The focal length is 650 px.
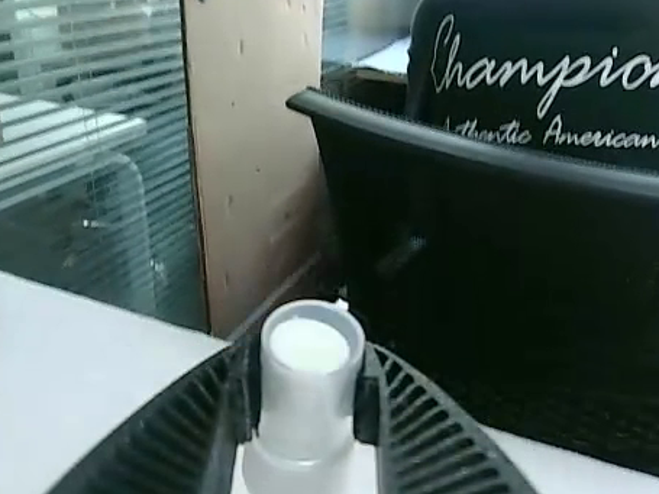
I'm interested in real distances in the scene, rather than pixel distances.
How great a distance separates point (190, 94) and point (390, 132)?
0.688 metres

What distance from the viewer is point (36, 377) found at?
1.677 feet

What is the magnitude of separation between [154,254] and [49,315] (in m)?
0.619

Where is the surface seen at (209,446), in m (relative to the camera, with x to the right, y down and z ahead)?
(-0.018, 0.030, 0.099)

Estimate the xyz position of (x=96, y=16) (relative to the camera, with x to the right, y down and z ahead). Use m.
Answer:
(-0.330, -0.326, 0.930)

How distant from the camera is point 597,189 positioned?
1.401 ft

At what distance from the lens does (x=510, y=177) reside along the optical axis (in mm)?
449

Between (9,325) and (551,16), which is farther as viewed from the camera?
(551,16)

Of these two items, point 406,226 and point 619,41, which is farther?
point 619,41

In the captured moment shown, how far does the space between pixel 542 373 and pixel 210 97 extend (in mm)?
770

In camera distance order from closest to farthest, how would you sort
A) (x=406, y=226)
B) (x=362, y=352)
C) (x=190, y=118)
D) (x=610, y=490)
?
(x=362, y=352) < (x=610, y=490) < (x=406, y=226) < (x=190, y=118)

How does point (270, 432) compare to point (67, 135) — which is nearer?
point (270, 432)

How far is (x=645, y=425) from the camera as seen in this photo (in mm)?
608

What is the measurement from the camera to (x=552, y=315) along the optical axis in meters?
0.554

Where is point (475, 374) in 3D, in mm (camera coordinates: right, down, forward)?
(144, 126, 643)

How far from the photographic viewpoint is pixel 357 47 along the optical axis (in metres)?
1.705

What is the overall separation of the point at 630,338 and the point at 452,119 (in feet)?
1.438

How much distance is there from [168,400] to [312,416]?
0.108 ft

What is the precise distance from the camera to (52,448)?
1.460 ft

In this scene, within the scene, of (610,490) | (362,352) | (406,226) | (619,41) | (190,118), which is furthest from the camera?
(190,118)

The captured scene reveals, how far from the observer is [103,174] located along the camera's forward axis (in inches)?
40.84

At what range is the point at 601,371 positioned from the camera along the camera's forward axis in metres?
0.580

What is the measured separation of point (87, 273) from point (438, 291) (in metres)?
0.701
